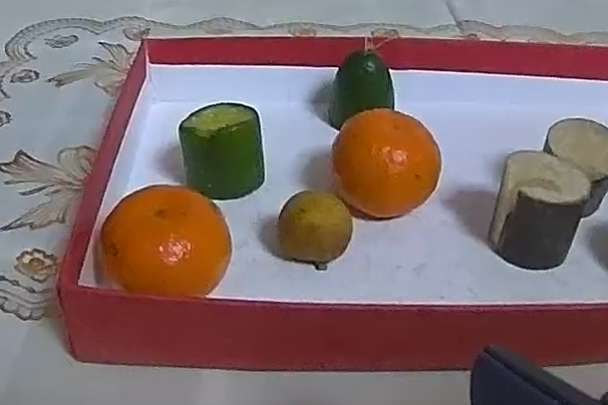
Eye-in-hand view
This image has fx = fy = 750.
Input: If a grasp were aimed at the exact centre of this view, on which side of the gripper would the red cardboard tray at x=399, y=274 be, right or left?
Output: right
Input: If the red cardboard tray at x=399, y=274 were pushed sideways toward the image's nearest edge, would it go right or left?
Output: right
